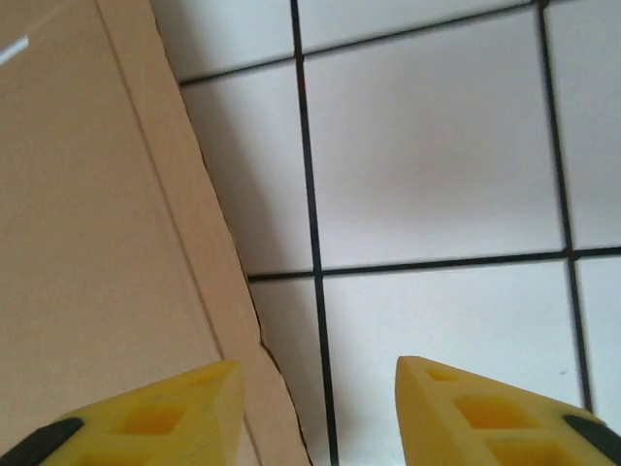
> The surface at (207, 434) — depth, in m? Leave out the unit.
0.067
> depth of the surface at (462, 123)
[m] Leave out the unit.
0.157
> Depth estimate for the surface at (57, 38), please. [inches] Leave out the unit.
8.5
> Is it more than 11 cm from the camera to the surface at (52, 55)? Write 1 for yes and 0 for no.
1
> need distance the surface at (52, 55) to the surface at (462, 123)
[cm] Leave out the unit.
22.5
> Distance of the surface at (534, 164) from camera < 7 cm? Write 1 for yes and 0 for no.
0
